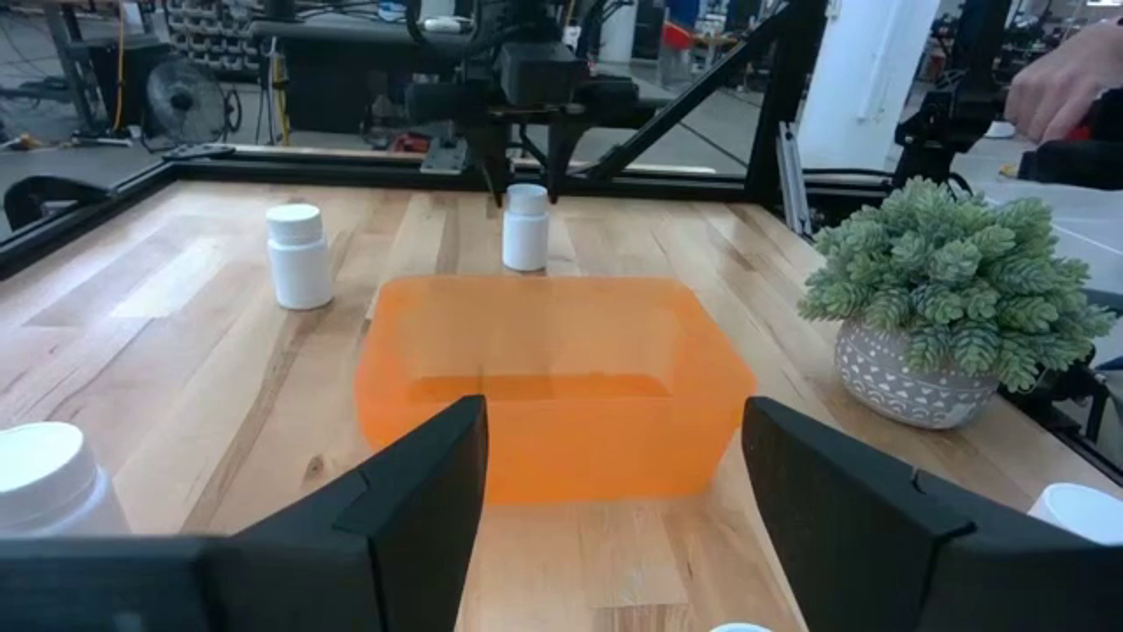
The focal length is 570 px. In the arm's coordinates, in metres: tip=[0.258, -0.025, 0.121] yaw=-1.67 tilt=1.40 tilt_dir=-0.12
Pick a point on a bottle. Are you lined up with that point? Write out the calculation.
Bottle: pixel (299, 243)
Spot straight below the gripper: below the picture
Gap right in the picture: about -0.196 m
Gap up in the picture: about 0.299 m
Picture right, in the arm's axes = (cos(yaw), sin(yaw)) = (cos(-1.67), sin(-1.67)) = (-0.099, -0.995)
Picture up, in the arm's axes = (-sin(yaw), cos(yaw)) = (0.995, -0.099)
Move = gap right * picture right + gap up * picture up = -0.196 * (-0.099, -0.995) + 0.299 * (0.995, -0.099) = (0.317, 0.165) m
Goal = tip + move = (0.258, -0.025) + (0.317, 0.165) = (0.575, 0.140) m
Distance to move = sqrt(0.317^2 + 0.165^2) = 0.357 m
Lined up (within 0.02 m)? 0.357 >= 0.02, so no
